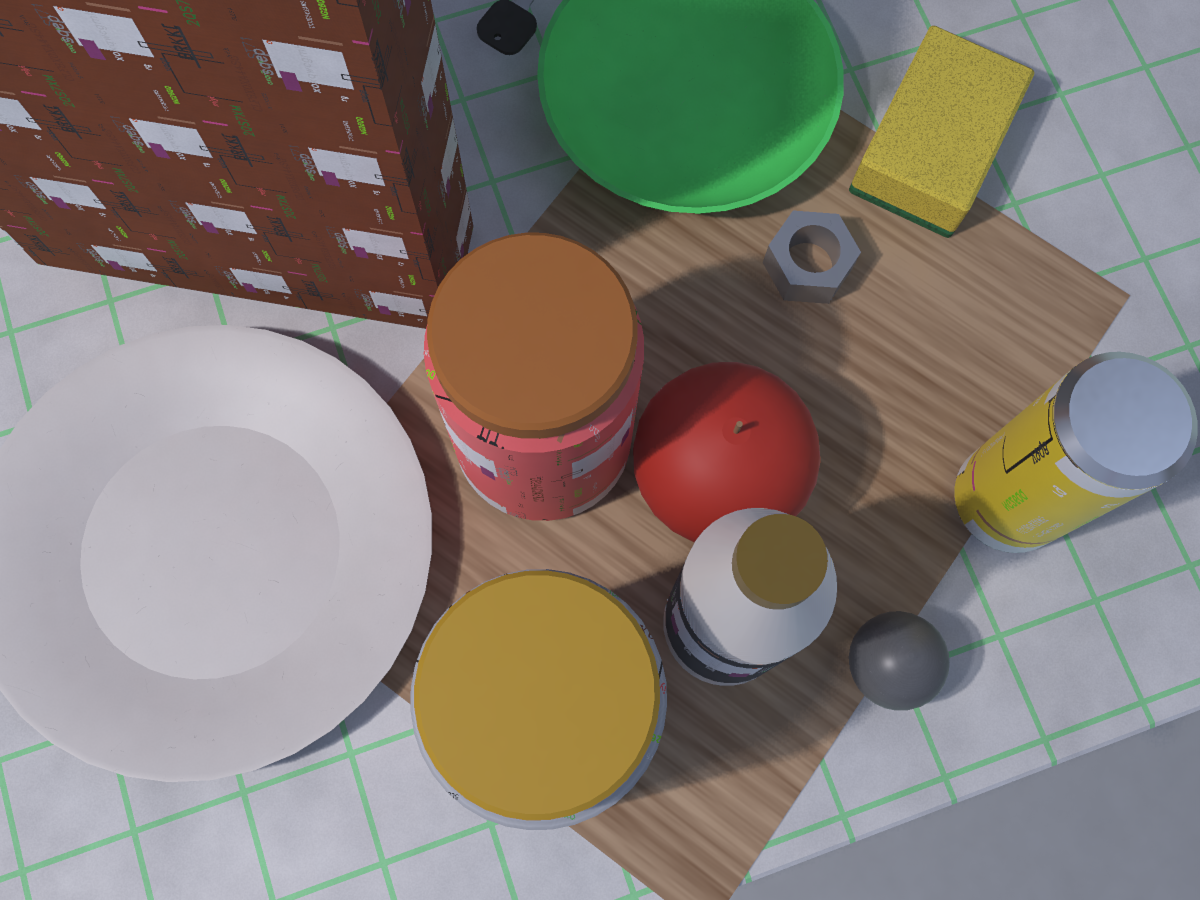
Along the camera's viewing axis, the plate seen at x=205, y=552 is 56 centimeters out.
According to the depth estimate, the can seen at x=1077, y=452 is 45 centimeters from the camera.
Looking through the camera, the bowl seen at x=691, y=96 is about 63 centimeters away.
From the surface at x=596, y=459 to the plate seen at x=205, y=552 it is 20 centimeters.
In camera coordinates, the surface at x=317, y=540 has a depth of 56 centimeters.
